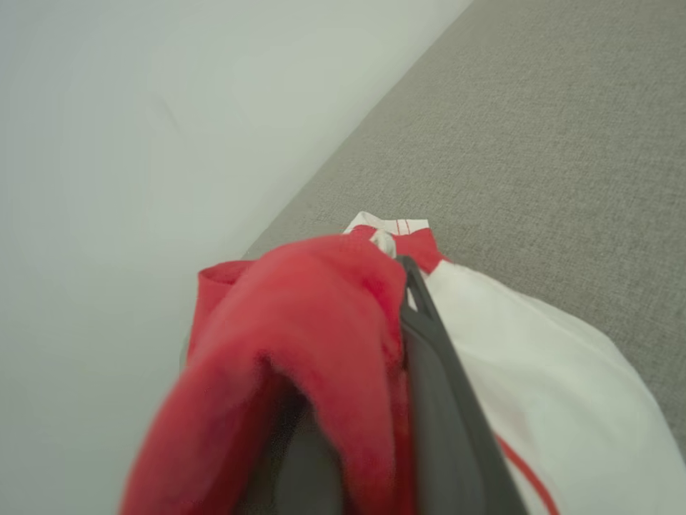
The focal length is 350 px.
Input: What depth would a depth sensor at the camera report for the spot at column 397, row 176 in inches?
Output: 11.3 inches
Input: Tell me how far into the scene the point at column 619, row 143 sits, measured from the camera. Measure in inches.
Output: 7.8 inches
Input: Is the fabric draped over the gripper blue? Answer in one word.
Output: Red
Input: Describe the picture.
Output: A dark gripper is at a bundle of red and white fabric, with a grey textured surface and a plain pale area behind it.
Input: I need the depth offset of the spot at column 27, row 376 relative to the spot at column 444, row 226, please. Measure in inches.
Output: 5.0 inches
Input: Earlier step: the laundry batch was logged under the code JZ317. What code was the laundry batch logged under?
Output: The laundry batch was logged under the code JZ317.
